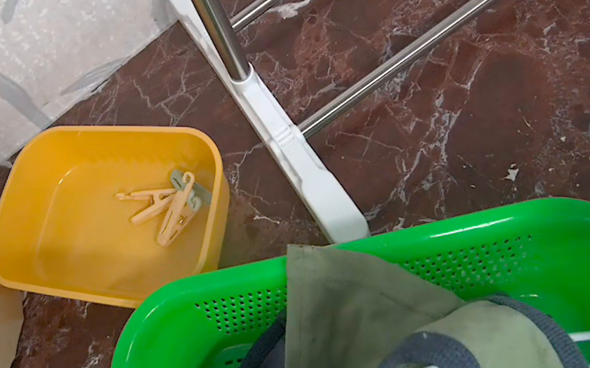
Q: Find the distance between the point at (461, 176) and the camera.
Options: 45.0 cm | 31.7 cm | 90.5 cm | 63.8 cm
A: 45.0 cm
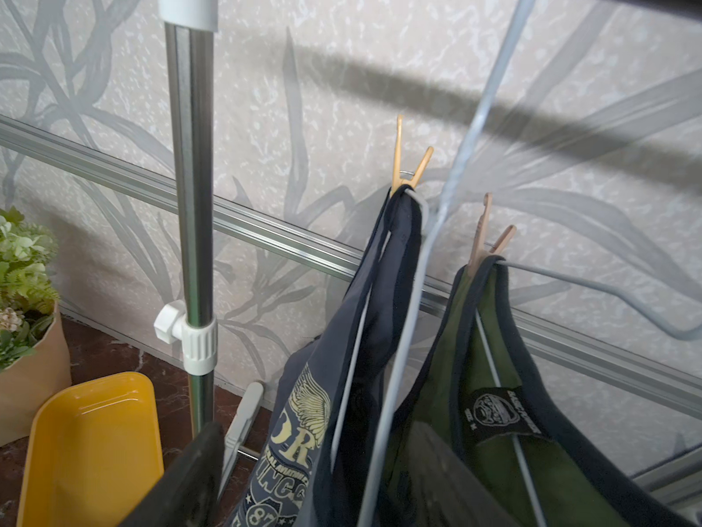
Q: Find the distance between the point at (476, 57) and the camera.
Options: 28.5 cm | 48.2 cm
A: 28.5 cm
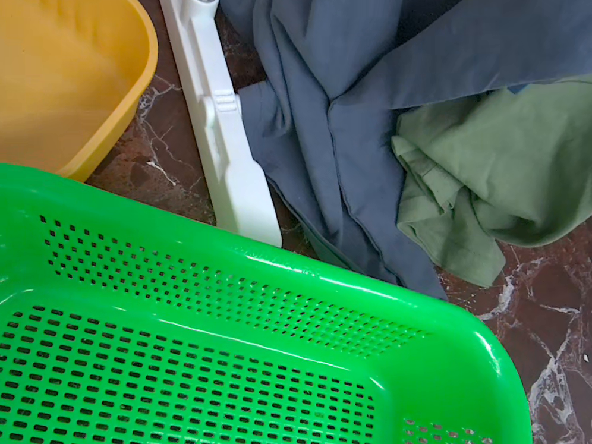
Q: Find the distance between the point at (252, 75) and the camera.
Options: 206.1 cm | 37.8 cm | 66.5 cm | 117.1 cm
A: 37.8 cm
